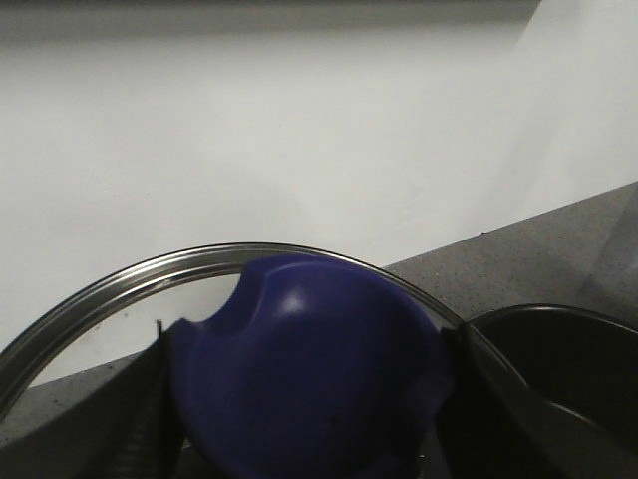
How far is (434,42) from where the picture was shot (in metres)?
0.403

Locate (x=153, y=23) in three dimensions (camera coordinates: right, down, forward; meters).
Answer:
(-0.095, -0.112, 0.284)

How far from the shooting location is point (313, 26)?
33.9 cm

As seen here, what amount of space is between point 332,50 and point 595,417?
30.9cm

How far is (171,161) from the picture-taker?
13.16 inches

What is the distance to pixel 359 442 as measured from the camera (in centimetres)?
9.7

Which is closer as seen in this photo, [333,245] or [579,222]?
[333,245]

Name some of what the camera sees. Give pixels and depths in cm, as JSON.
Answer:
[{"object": "steel-rimmed lid", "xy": [121, 289], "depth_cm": 17.2}, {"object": "blue knob", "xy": [310, 374], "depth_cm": 10.7}]

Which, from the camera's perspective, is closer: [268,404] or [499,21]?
[268,404]

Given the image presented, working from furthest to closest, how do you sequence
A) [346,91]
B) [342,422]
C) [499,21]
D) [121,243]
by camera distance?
[499,21] → [346,91] → [121,243] → [342,422]

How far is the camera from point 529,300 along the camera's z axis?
1.709 feet

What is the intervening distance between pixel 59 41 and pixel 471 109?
13.82 inches

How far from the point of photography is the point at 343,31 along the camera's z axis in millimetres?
354

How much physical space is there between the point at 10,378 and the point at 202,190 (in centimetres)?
22.4

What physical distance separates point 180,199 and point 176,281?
18.0 cm

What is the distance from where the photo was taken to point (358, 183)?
44.3 centimetres

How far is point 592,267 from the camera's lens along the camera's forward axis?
1.896 ft

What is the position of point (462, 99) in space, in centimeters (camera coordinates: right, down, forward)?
(13.2, -11.1, 45.7)
